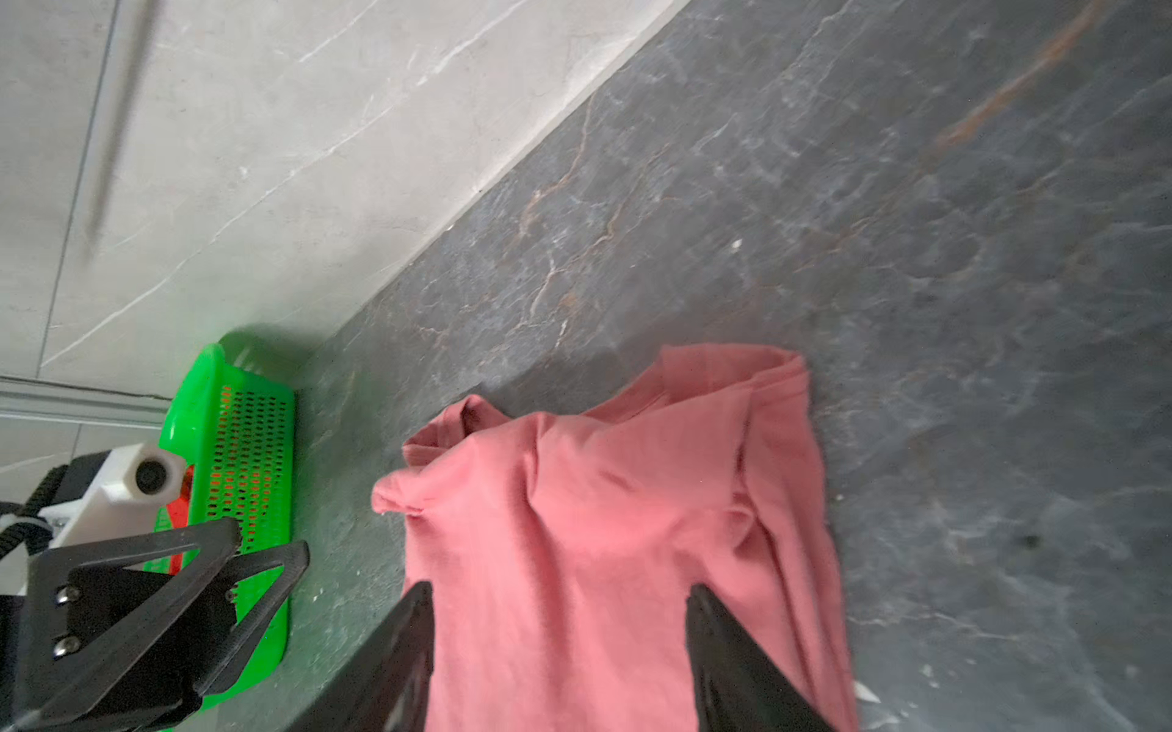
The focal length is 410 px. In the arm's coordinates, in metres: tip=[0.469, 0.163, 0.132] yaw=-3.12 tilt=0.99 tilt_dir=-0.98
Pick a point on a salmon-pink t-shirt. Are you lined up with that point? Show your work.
Salmon-pink t-shirt: at (571, 520)
Where the gripper would land if lowered straight down: (711, 559)
Offset right in the picture ≈ -0.066 m
Offset up in the picture ≈ 0.014 m
Picture right, in the arm's axes = (cos(yaw), sin(yaw)) = (cos(-3.12), sin(-3.12)) = (-1.000, -0.022)
Picture up, in the arm's axes = (-sin(yaw), cos(yaw)) = (0.022, -1.000)
Move = offset right * picture right + offset up * picture up = -0.066 * (-1.000, -0.022) + 0.014 * (0.022, -1.000) = (0.066, -0.013) m
Target = tip + move = (0.469, 0.163) + (0.066, -0.013) = (0.535, 0.150) m
Distance to move = sqrt(0.066^2 + (-0.013)^2) = 0.067 m
Lined up (within 0.02 m)? 0.067 >= 0.02, so no
